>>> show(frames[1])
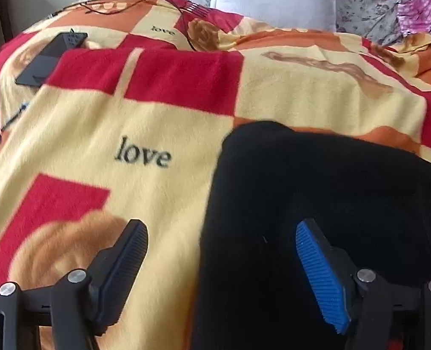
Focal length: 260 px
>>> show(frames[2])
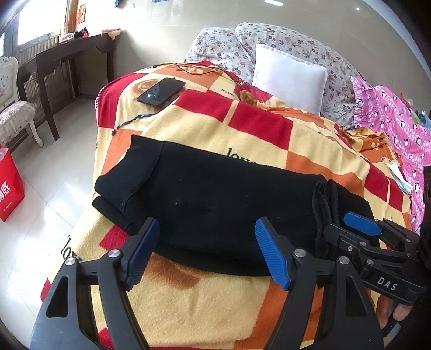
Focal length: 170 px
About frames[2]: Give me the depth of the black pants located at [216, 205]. ~18.0 centimeters.
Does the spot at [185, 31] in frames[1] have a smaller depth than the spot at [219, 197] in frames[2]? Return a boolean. False
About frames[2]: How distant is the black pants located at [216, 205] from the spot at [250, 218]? ~4.2 centimeters.
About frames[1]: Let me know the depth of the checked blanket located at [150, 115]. ~24.5 centimeters.
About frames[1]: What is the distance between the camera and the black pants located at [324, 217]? ~14.9 centimeters.
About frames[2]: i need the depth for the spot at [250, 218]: ~17.6 centimeters.
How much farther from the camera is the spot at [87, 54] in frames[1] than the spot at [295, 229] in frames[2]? 9.8 centimeters.
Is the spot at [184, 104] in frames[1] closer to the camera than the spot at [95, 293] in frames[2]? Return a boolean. False
